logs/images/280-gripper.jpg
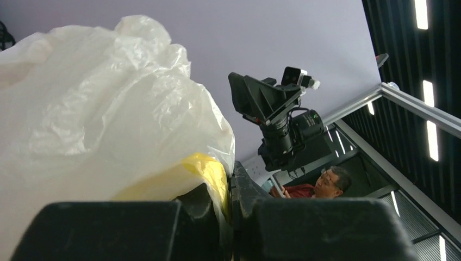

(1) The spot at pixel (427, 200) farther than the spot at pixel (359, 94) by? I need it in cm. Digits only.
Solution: 246
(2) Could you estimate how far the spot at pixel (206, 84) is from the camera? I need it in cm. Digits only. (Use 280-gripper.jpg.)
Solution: 75
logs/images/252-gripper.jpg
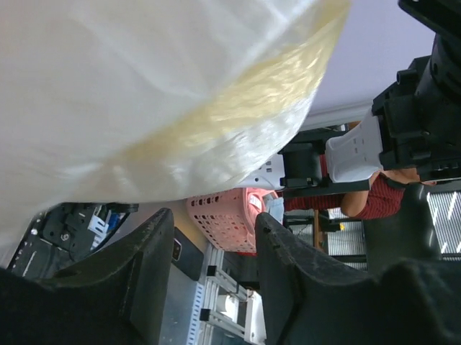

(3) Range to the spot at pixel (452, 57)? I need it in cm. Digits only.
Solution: 14
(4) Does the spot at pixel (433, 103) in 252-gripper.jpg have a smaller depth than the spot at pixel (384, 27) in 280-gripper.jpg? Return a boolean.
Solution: true
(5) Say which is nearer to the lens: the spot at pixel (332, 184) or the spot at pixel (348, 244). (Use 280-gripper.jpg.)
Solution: spot at pixel (348, 244)
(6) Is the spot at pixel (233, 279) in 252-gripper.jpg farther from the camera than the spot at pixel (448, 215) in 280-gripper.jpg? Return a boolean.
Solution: false
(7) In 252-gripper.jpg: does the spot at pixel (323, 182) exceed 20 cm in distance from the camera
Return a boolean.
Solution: true
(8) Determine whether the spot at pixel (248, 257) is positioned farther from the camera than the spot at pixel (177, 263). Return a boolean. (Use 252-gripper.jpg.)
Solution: true
